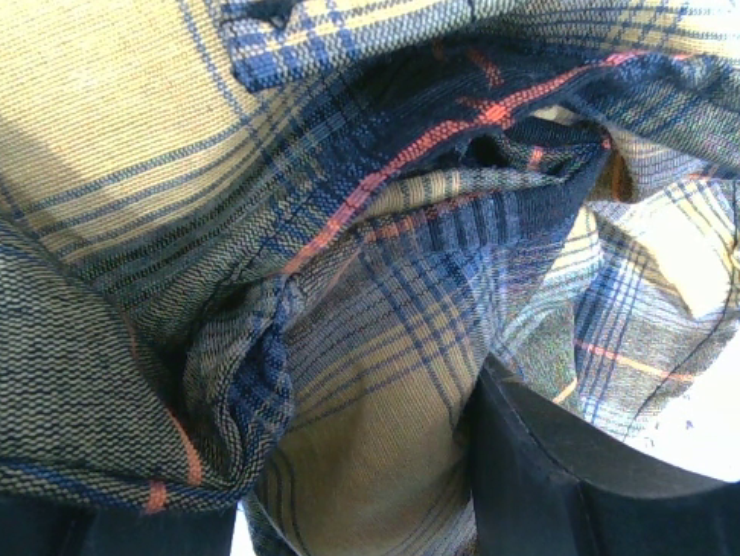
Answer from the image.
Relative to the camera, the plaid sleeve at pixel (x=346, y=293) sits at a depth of 10.0 cm.
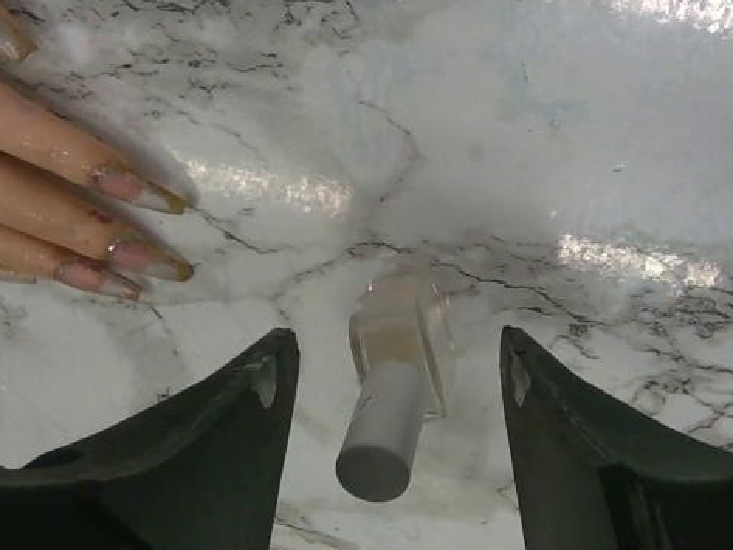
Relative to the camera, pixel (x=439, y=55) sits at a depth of 15.5 cm.
